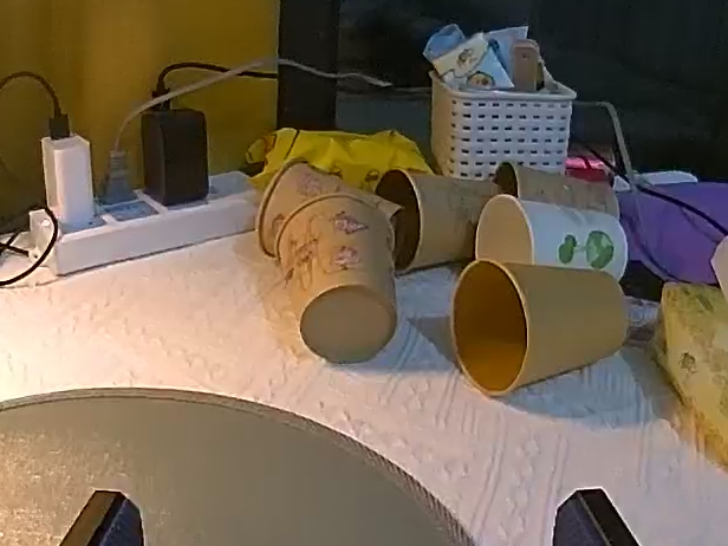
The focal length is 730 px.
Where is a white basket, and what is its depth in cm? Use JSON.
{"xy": [478, 128], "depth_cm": 53.0}
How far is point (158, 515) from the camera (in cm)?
28.7
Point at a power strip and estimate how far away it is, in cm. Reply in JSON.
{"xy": [136, 229], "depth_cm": 51.2}
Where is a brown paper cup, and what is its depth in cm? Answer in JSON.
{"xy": [544, 336], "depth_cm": 34.8}
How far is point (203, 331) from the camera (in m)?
0.43
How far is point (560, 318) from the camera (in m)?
0.35
